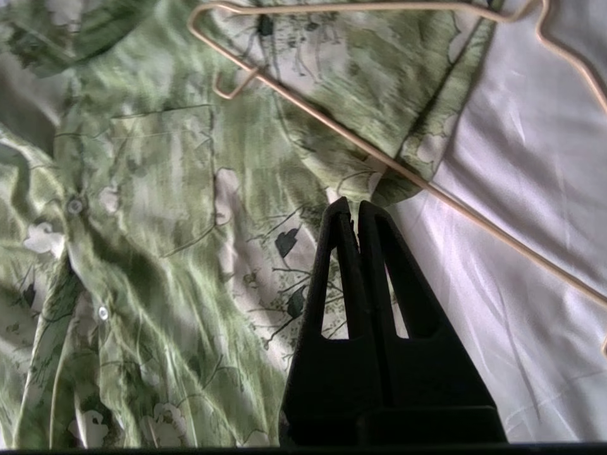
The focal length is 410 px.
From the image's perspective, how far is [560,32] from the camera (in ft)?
0.731

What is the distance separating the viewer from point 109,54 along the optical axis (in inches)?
13.79

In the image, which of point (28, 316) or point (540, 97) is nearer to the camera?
point (540, 97)

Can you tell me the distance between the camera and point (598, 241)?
0.219 metres

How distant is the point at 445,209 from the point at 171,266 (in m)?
0.230

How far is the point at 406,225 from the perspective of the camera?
268mm

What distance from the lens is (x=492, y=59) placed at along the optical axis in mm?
239

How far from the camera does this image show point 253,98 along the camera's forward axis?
0.990ft

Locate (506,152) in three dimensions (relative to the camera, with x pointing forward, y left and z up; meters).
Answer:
(0.239, -0.123, 0.046)

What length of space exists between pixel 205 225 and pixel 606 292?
0.278 metres

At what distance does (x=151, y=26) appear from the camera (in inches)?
12.94

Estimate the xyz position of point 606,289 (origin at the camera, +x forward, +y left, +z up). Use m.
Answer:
(0.218, -0.171, -0.035)

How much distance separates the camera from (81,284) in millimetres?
401

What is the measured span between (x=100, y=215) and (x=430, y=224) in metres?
0.290

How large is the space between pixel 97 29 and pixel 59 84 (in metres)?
0.092

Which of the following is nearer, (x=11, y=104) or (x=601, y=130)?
(x=601, y=130)

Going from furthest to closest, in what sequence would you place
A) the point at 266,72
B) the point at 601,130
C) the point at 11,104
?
1. the point at 11,104
2. the point at 266,72
3. the point at 601,130

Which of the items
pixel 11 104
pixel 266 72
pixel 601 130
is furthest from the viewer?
pixel 11 104

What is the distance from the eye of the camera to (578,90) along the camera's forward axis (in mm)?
222

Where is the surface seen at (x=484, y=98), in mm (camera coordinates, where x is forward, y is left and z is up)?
(243, -111, 79)

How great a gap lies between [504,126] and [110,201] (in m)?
0.324

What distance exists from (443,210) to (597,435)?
0.163 m

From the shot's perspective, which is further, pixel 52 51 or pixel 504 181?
pixel 52 51
